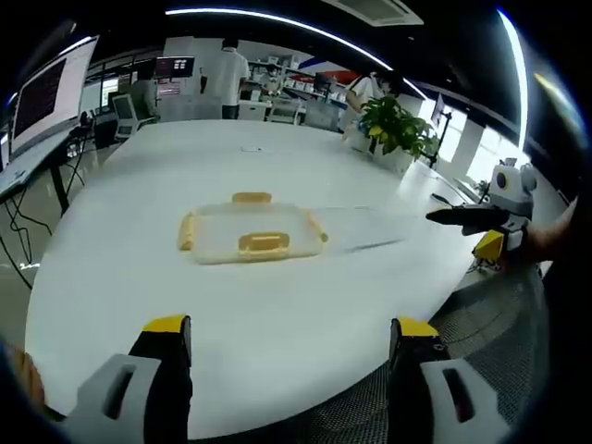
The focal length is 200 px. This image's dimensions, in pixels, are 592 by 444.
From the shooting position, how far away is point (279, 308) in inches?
7.52

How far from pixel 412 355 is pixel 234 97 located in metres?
2.954

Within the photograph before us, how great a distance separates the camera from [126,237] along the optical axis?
201 millimetres

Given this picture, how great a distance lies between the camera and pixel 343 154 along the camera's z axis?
0.761 metres

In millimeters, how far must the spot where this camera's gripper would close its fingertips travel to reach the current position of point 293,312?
75

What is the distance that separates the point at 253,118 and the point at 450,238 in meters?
3.273

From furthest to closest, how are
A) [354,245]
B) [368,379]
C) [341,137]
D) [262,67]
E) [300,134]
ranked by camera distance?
[262,67] > [341,137] > [300,134] > [354,245] > [368,379]

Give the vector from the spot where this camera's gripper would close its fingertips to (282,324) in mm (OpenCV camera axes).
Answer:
(-8, 43, 53)

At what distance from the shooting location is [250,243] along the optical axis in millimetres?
218

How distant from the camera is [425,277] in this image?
0.901 feet

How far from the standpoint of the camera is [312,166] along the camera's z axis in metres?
0.546

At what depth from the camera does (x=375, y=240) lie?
1.060 ft

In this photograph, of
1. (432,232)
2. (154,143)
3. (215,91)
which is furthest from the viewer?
(215,91)

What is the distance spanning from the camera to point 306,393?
12.6cm

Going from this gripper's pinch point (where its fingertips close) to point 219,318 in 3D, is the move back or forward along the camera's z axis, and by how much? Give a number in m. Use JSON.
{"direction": "forward", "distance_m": 0.041}

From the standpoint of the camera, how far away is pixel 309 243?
0.277 m

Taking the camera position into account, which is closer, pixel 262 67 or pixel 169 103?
pixel 169 103

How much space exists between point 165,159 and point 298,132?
717mm

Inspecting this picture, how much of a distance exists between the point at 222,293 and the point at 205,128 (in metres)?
0.801

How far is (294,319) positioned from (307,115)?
2.523m

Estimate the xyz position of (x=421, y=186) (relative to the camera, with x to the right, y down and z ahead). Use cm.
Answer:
(59.2, -19.7, 75.6)

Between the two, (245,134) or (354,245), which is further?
(245,134)

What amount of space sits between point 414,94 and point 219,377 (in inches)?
249.38

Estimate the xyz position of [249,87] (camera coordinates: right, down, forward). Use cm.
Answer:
(-106.7, -340.3, 374.0)

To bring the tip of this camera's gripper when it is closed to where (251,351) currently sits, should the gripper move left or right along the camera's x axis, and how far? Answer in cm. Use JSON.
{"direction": "left", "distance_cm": 3.6}

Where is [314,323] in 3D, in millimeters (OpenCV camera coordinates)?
(21, 97, 185)

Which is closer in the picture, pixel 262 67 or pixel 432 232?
pixel 432 232
